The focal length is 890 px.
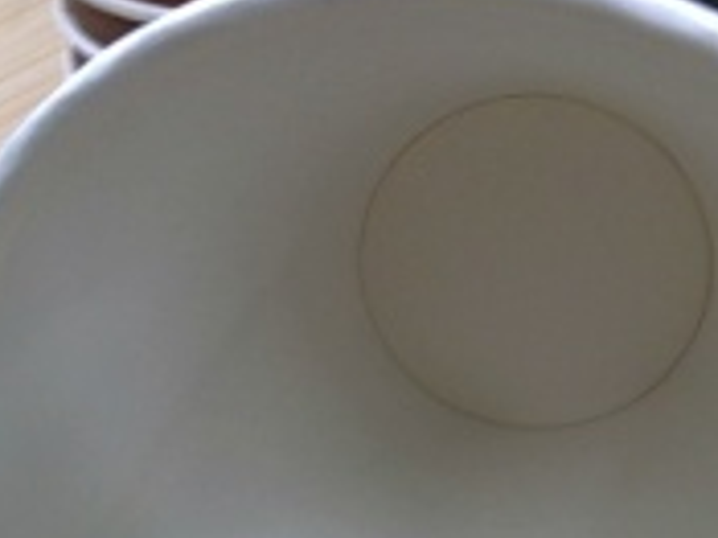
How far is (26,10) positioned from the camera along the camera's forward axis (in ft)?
1.278

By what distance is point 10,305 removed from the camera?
0.209ft

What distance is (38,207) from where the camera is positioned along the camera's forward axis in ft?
0.198

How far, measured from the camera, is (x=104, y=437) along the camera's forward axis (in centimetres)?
7.7

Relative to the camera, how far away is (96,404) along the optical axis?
0.076 meters

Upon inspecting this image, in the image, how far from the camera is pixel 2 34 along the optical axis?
371 mm

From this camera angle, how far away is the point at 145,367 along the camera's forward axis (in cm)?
8.0

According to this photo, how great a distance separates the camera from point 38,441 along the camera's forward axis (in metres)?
0.071
